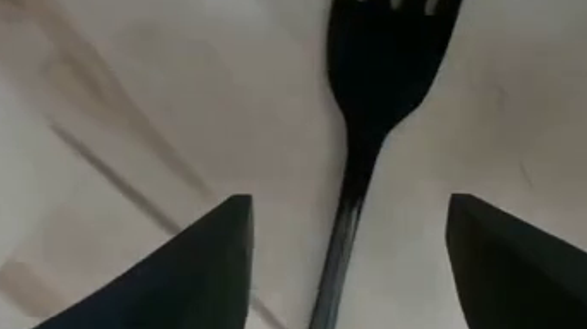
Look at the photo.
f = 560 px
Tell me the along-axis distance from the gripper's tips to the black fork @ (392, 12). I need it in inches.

0.5 inches.

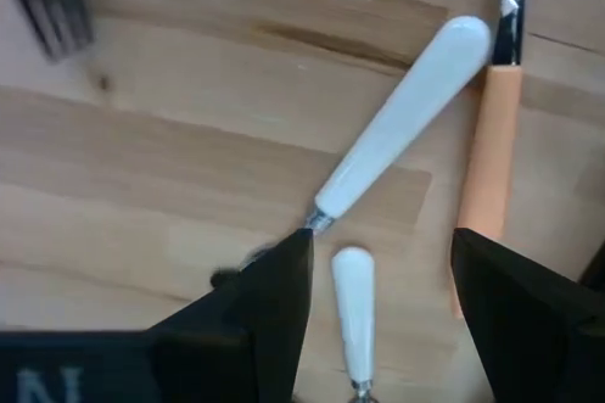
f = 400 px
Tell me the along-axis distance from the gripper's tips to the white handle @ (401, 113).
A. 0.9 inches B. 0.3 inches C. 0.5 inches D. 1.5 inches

D

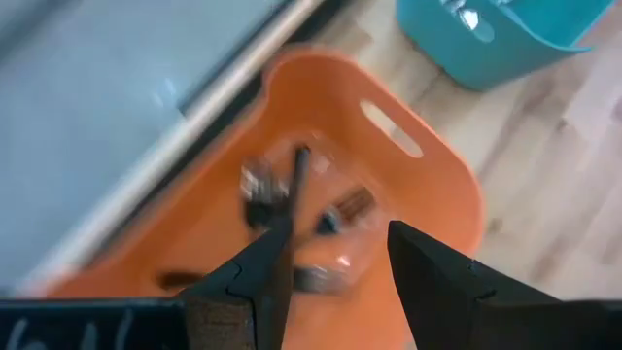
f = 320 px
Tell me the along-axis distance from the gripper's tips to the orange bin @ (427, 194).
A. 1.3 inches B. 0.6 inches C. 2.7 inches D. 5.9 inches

D

